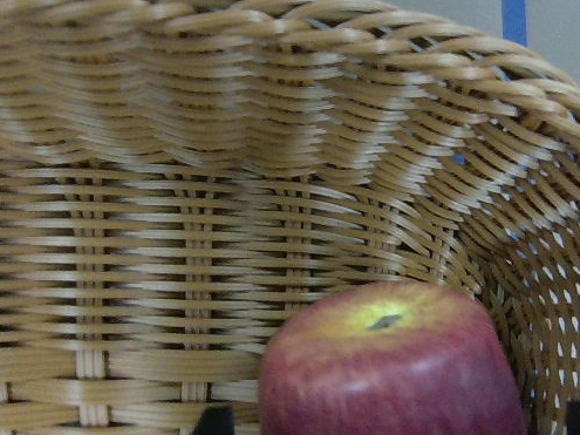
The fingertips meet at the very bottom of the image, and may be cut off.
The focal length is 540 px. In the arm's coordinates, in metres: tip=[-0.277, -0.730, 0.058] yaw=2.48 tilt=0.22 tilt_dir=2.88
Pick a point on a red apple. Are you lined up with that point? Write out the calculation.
Red apple: pixel (388, 388)
Spot straight below the gripper: (396, 415)
Gap right in the image: about -0.007 m
Gap up in the image: about 0.015 m
Image right, in the arm's axes = (cos(yaw), sin(yaw)) = (cos(2.48), sin(2.48)) = (-0.789, 0.614)
Image up, in the arm's axes = (-sin(yaw), cos(yaw)) = (-0.614, -0.789)
Move = gap right * image right + gap up * image up = -0.007 * (-0.789, 0.614) + 0.015 * (-0.614, -0.789) = (-0.004, -0.016) m
Goal = tip + move = (-0.277, -0.730) + (-0.004, -0.016) = (-0.281, -0.746) m
Distance to move = sqrt((-0.004)^2 + (-0.016)^2) = 0.016 m
Lined up (within 0.02 m)? 0.016 < 0.02, so yes
